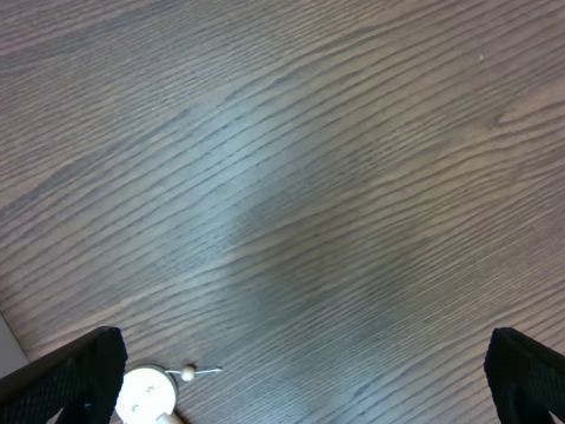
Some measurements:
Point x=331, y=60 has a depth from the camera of 325 mm.
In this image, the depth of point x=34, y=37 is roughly 311 mm.
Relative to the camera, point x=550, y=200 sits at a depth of 342 mm.
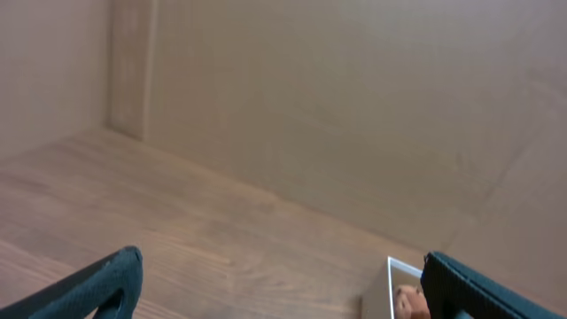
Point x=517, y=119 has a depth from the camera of 552 mm.
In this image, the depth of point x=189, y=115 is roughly 684 mm.
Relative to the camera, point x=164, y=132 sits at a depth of 716 mm.
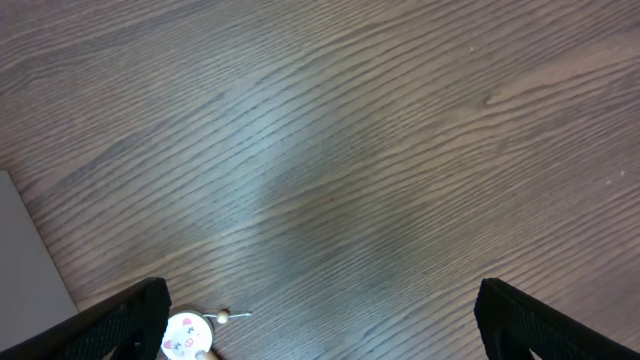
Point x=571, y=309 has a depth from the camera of 366 mm.
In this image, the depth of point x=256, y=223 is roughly 325 mm.
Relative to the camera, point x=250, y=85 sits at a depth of 319 mm.
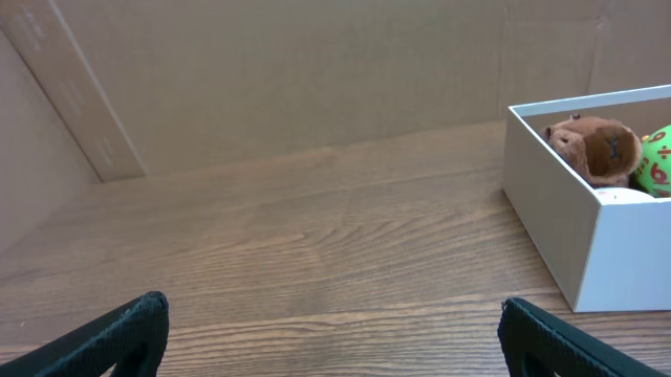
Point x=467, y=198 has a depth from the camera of 409 mm.
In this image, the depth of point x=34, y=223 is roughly 558 mm.
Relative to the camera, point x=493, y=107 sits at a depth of 580 mm.
